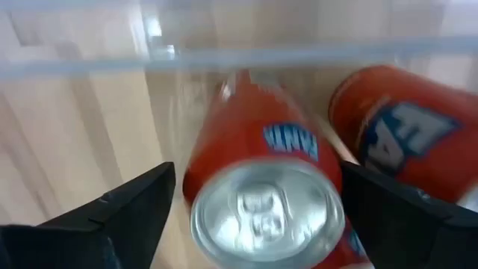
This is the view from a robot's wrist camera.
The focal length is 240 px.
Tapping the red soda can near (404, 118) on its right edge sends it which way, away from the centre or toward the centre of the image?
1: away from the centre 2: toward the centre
2: toward the centre

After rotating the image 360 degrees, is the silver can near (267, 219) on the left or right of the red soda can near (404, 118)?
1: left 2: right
1: left

